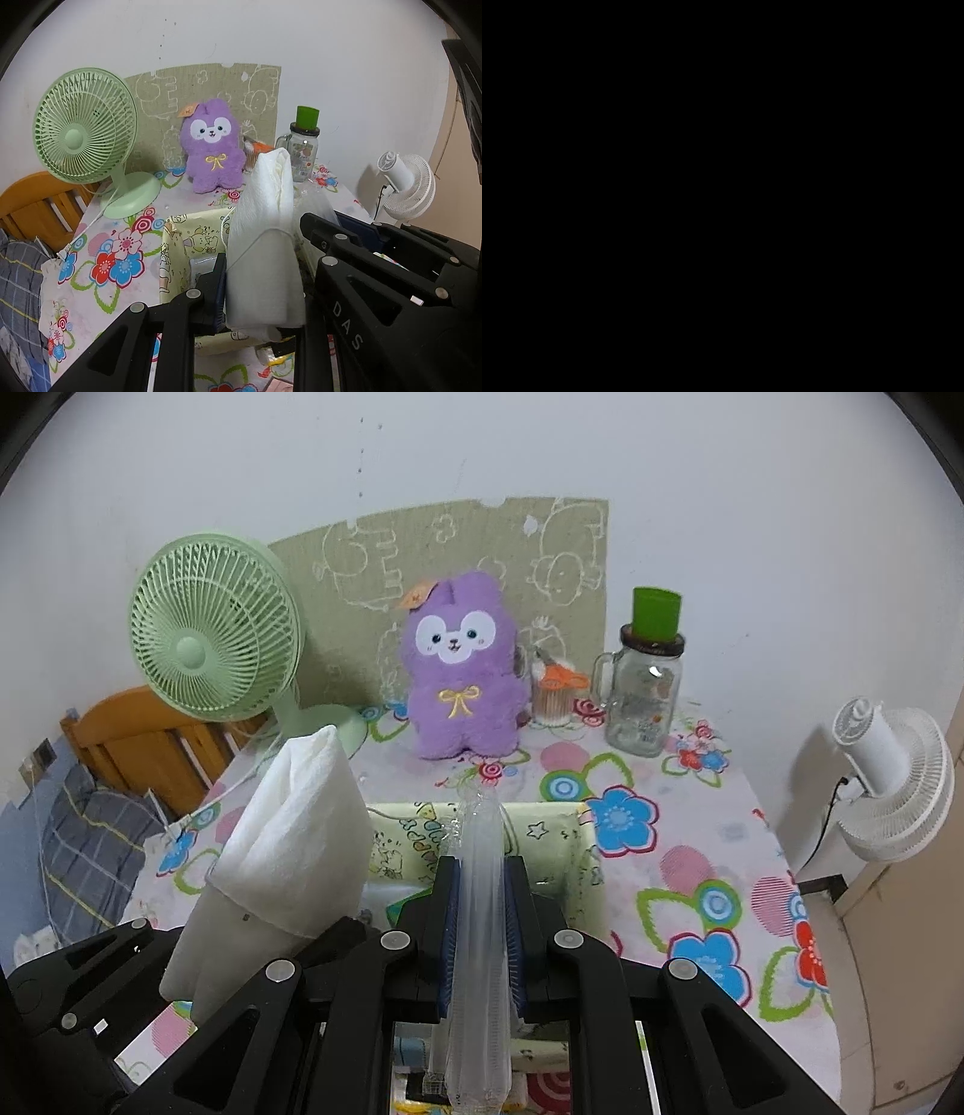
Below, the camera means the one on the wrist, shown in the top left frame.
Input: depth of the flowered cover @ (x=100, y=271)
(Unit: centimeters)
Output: around 24.9 centimeters
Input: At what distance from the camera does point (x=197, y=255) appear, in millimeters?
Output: around 267 millimeters
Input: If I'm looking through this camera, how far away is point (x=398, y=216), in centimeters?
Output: around 53.0 centimeters
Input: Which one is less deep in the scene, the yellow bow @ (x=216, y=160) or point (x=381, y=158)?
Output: the yellow bow @ (x=216, y=160)
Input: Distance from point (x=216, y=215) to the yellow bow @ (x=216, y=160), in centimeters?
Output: around 19.0 centimeters
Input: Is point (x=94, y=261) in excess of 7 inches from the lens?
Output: yes
